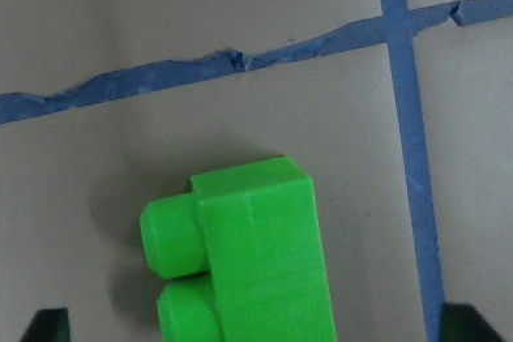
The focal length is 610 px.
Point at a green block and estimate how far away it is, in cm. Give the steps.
Position in the image: (239, 242)
Opposite edges: (167, 285), (322, 252)
Apparent size = sqrt((322 - 167)^2 + (285 - 252)^2) = 158 px
Physical size: about 5.5 cm
Distance from the camera = focal length * physical size / apparent size = 610 * 5.5 / 158 = 21.2 cm
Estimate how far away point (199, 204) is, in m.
0.191
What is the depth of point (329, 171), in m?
0.229
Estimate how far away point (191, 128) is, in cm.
21.9
